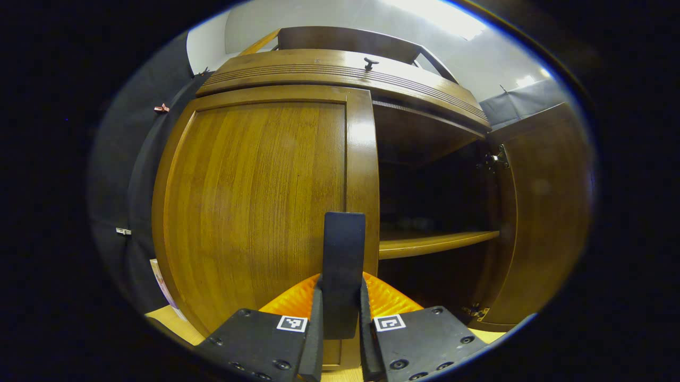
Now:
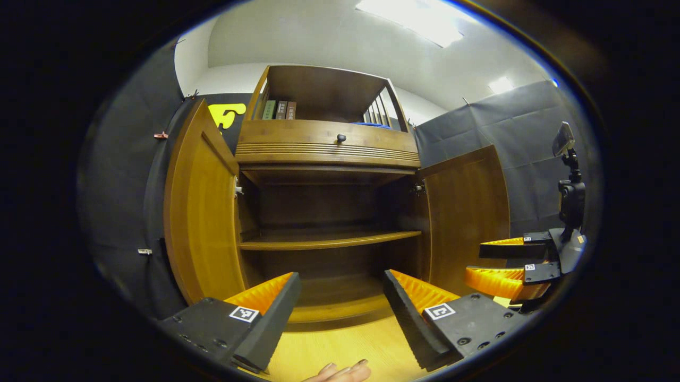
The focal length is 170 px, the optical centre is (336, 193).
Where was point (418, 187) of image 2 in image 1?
[494, 157]
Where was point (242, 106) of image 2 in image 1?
hidden
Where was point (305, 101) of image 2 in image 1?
hidden
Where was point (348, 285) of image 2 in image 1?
hidden
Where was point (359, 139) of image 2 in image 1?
[401, 72]
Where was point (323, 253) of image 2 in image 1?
hidden
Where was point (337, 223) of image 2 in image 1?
hidden
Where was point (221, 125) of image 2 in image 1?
hidden
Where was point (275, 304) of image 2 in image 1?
on the gripper
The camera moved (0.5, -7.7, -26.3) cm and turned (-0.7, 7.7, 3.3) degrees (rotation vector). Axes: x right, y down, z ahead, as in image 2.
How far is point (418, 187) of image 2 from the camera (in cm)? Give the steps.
Match in image 1: (494, 157)
Lens distortion: too large to triangulate
Depth by eye ≈ 52.5 cm
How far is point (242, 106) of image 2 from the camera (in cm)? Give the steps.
Match in image 1: hidden, so can't triangulate
Depth by eye ≈ 85.5 cm
